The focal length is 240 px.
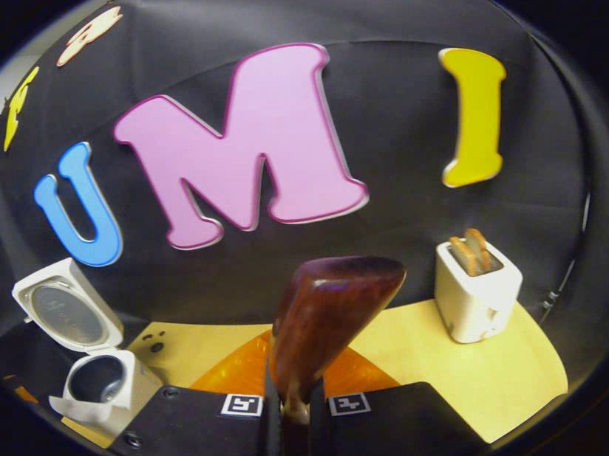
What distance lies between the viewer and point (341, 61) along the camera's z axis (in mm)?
252

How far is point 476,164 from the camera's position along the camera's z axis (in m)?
0.345

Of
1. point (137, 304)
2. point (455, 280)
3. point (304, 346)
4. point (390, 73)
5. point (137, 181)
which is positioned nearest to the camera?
point (304, 346)

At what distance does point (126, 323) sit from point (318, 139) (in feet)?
2.813

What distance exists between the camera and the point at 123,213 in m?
0.373

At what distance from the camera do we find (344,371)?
9.0cm

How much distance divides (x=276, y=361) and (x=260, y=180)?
0.994 ft

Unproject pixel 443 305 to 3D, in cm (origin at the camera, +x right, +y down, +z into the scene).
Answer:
(32.2, 19.9, 45.2)

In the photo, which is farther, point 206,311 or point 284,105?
point 206,311

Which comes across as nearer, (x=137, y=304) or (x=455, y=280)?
(x=455, y=280)

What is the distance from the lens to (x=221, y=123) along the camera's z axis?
11.56 inches

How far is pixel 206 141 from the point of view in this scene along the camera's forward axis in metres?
0.305

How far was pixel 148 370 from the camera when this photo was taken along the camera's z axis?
34.5 centimetres

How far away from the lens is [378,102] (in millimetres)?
287

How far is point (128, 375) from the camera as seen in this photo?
0.859ft

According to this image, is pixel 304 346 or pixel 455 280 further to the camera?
pixel 455 280

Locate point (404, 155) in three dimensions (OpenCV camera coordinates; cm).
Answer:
(15.8, -12.8, 33.4)

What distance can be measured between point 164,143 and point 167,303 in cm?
49.0

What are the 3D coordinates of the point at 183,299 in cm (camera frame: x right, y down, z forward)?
(-30.8, 21.2, 53.2)

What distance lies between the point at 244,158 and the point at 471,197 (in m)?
0.424

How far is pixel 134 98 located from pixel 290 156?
0.954 feet

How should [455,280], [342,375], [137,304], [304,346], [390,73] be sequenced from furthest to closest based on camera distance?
[137,304] > [455,280] > [390,73] > [342,375] > [304,346]

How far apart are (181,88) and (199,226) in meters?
0.266
